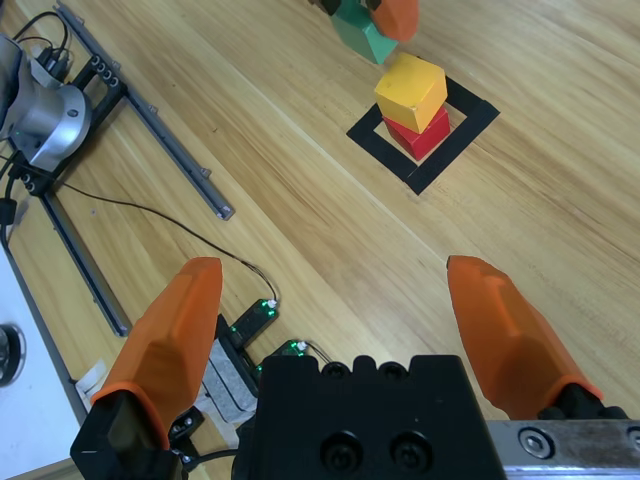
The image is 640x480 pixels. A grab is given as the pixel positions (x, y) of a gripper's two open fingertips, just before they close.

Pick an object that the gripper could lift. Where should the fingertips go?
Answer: [[371, 122], [461, 87]]

